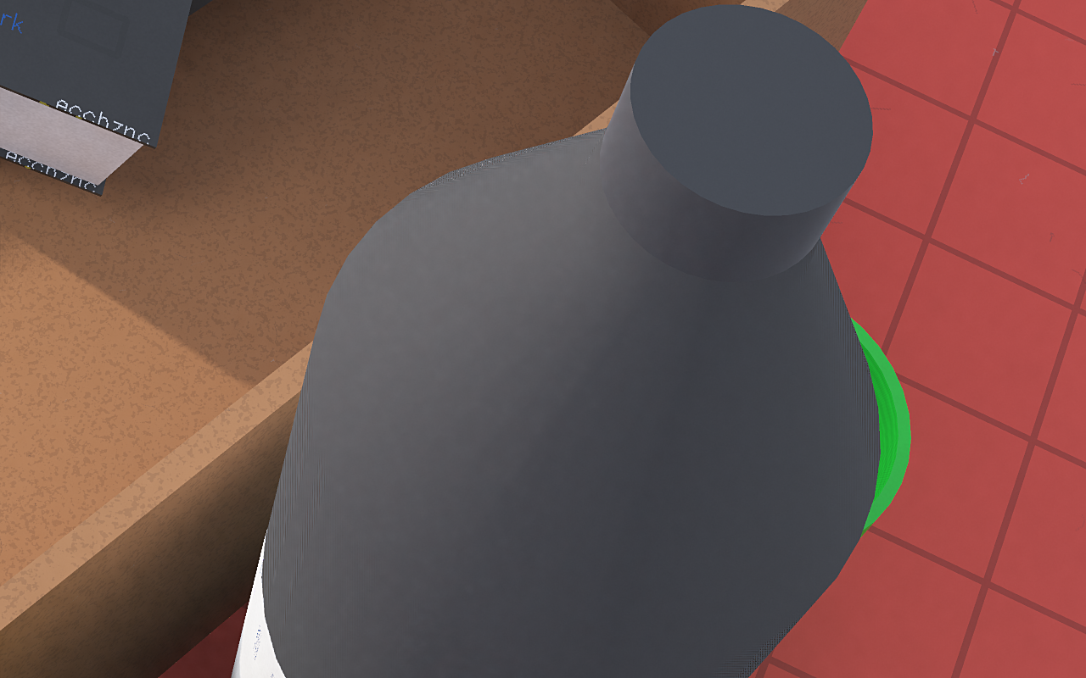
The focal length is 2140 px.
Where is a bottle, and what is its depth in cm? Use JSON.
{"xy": [590, 392], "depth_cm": 27.7}
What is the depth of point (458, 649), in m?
0.306
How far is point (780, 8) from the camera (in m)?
0.511
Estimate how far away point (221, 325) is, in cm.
57.2
